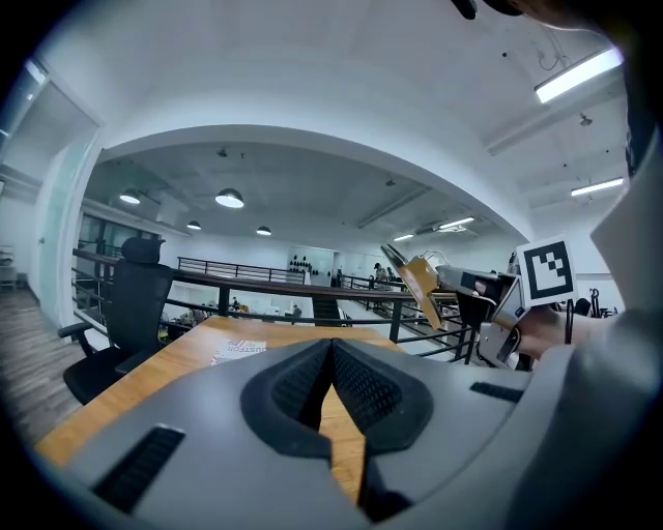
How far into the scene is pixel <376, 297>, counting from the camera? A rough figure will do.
Approximately 48 inches.

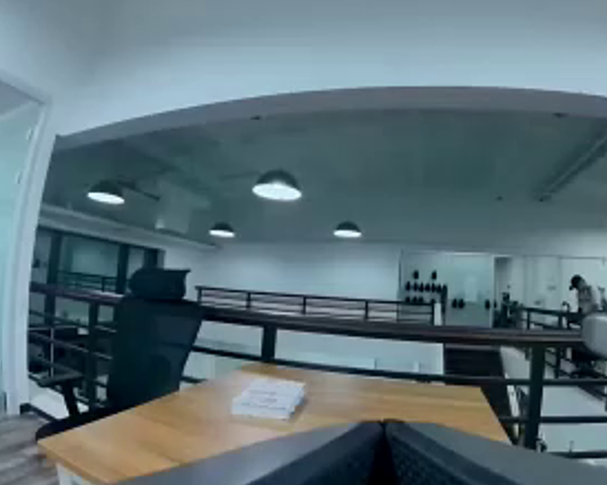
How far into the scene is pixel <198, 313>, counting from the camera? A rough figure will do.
Approximately 68 inches.

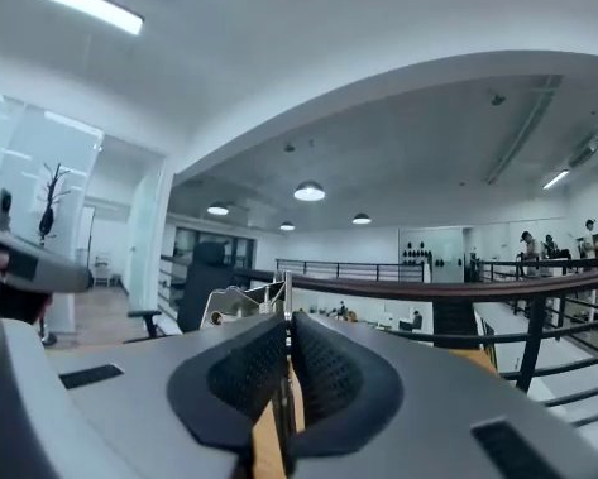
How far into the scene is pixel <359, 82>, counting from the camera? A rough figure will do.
Approximately 41 inches.

